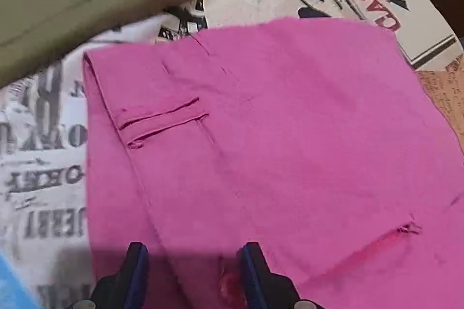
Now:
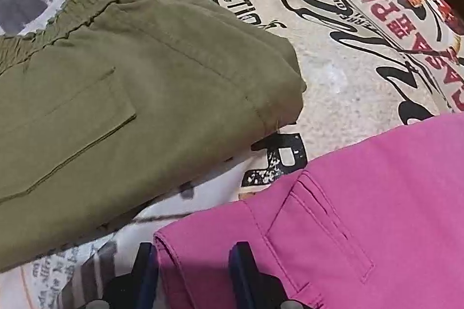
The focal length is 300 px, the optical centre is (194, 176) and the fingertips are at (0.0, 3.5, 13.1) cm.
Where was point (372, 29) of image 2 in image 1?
out of view
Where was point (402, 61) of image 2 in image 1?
out of view
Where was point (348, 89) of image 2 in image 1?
out of view
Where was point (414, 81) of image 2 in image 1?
out of view
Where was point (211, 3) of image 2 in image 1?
out of view
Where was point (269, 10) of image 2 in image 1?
out of view
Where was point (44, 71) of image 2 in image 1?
out of view
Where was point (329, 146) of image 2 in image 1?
[225, 24]
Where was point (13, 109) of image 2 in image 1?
[13, 6]
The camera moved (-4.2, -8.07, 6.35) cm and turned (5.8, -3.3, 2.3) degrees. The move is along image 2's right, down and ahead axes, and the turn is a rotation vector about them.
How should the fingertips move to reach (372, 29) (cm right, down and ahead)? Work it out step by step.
In image 1: out of view, so can't triangulate
Depth by eye ≈ 22.4 cm
Right of the camera ≈ 17.0 cm
Down from the camera ≈ -14.1 cm
Offset = (right, down, depth) - fingertips = (17.0, -14.1, 22.4) - (0.0, 3.5, 13.1) = (17.0, -17.6, 9.3) cm
Would closing now pinch that exact spot? no
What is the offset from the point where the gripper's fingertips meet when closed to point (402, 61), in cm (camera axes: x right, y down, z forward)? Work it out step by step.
In image 1: out of view, so can't triangulate
Depth by eye ≈ 19.2 cm
Right of the camera ≈ 17.3 cm
Down from the camera ≈ -9.7 cm
Offset = (right, down, depth) - fingertips = (17.3, -9.7, 19.2) - (0.0, 3.5, 13.1) = (17.3, -13.2, 6.1) cm
Would closing now pinch that exact spot? no
